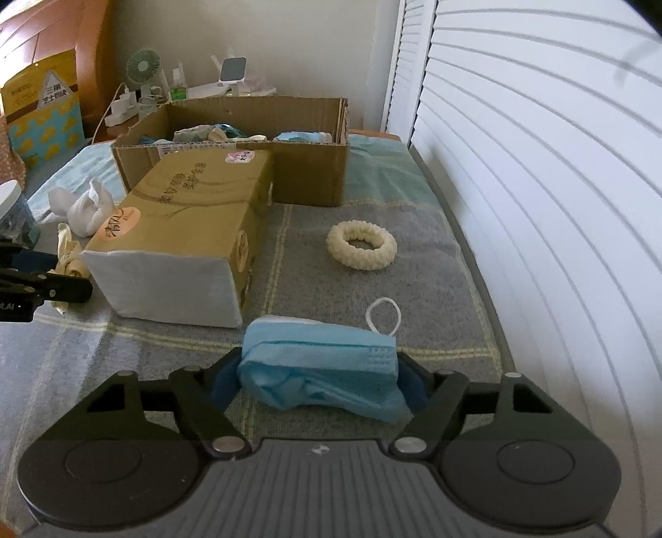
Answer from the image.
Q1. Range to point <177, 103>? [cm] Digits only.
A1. 30.4

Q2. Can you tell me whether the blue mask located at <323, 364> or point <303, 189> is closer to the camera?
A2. blue mask located at <323, 364>

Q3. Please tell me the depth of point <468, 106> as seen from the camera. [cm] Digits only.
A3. 25.0

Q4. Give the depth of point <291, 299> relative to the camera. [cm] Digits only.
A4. 19.3

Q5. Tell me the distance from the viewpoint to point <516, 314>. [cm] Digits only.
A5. 18.3

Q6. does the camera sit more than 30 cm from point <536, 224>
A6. nope

